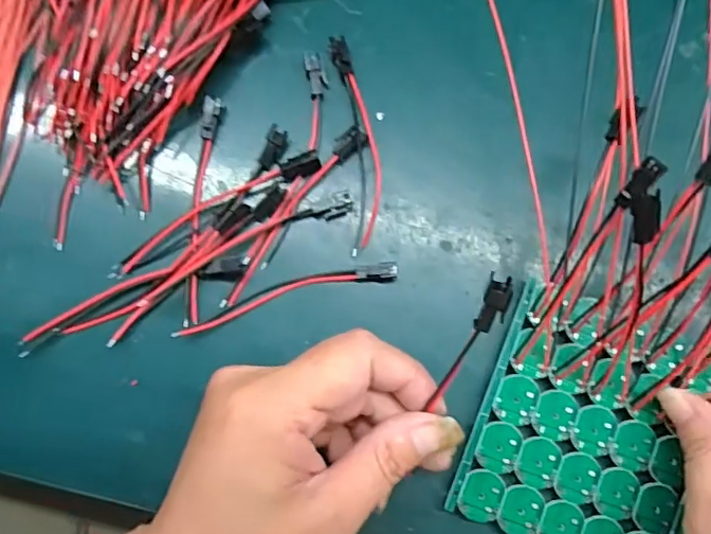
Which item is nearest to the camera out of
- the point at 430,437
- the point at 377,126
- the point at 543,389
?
the point at 430,437

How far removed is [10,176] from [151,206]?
0.065m

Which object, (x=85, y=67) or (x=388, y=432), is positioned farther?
(x=85, y=67)

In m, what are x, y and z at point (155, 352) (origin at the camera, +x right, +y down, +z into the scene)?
(-0.089, 0.038, 0.267)

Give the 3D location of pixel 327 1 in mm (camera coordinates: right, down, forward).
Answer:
(-13, -125, 295)

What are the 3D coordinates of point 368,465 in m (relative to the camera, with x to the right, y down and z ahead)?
(0.005, 0.069, 0.203)

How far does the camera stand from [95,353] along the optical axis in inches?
10.44

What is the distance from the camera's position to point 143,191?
27.6 centimetres

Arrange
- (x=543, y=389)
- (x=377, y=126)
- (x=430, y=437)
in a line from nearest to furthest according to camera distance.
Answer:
(x=430, y=437)
(x=543, y=389)
(x=377, y=126)

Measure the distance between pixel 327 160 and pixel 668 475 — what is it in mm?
207

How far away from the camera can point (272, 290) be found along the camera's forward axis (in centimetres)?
27.4

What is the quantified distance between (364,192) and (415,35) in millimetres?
81

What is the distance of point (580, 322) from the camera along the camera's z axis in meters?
0.259

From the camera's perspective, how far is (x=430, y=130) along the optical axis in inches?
11.31

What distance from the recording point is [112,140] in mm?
271

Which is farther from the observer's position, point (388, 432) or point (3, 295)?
point (3, 295)

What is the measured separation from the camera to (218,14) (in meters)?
0.276

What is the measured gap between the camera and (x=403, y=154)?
0.934 feet

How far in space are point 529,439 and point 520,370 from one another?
0.030 m

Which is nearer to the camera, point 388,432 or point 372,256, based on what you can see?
point 388,432

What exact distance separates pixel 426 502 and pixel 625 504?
8.7 cm

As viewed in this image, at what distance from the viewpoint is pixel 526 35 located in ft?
0.964
